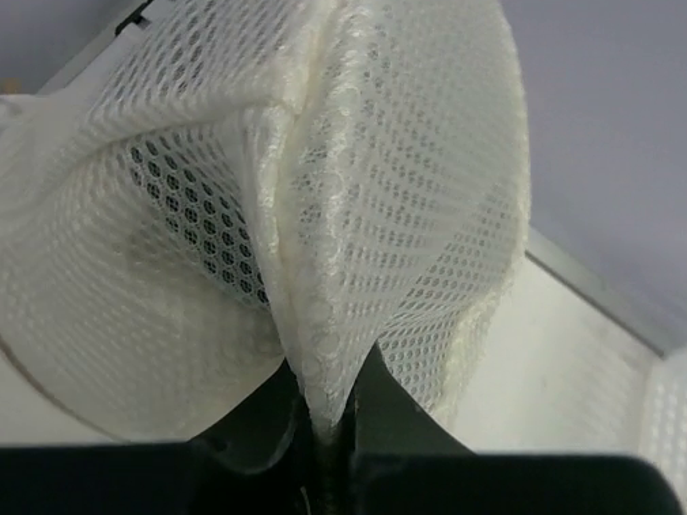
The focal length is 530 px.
[request] How far off is the spot at <297, 216> from whoever took this picture in cm?
[reply] 9.4
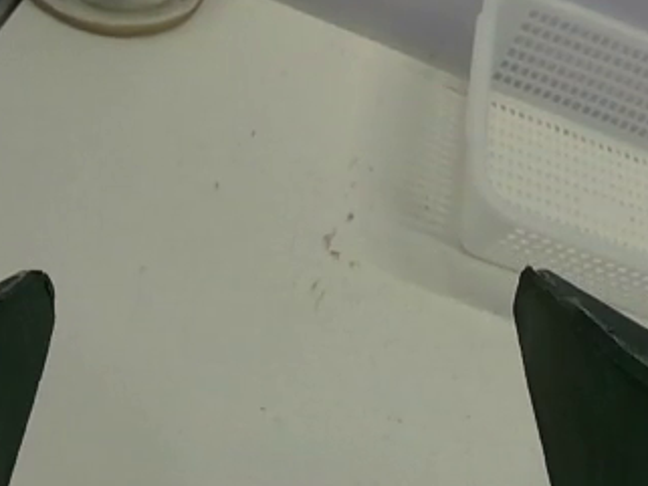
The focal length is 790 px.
[request] How far off is the spot at <206, 119> from whoever took this picture in cm?
[reply] 62.1
